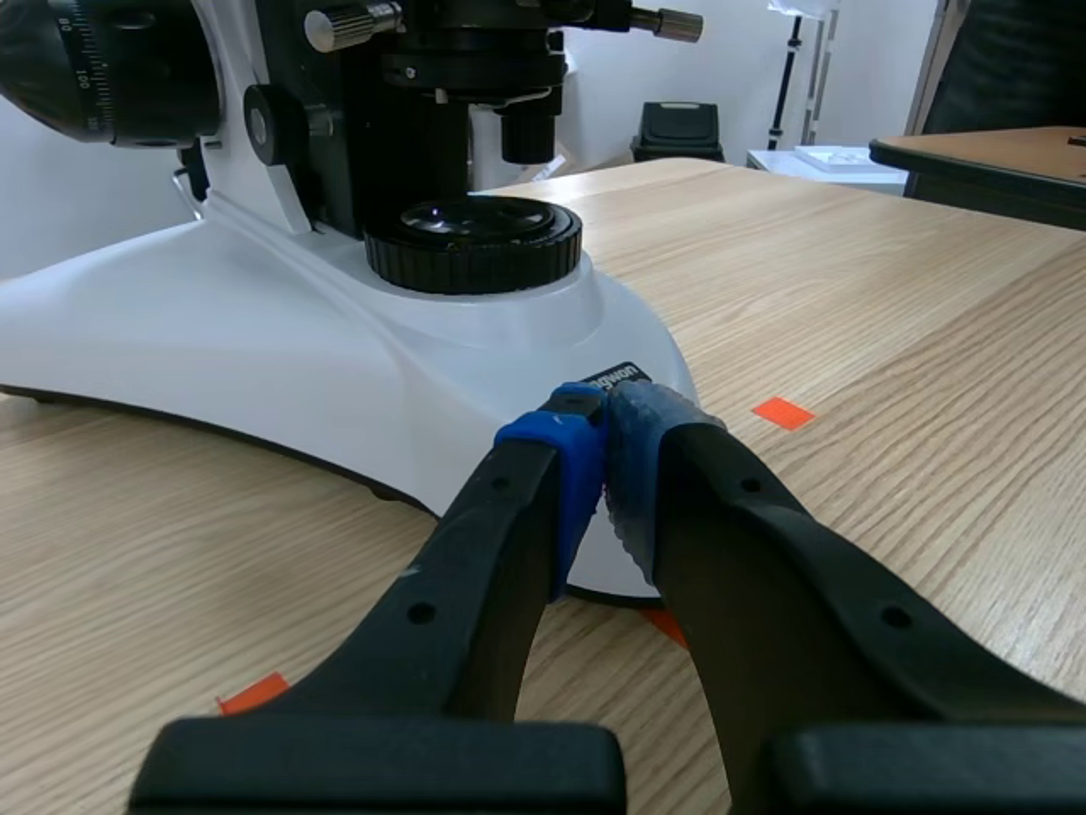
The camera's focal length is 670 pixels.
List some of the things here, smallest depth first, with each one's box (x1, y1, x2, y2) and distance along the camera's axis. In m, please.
1. orange tape piece: [217, 672, 288, 717]; 0.161 m
2. orange tape piece: [643, 610, 687, 649]; 0.180 m
3. white microscope: [0, 0, 701, 514]; 0.195 m
4. orange tape piece: [753, 397, 816, 431]; 0.276 m
5. black office chair: [923, 0, 1086, 134]; 1.123 m

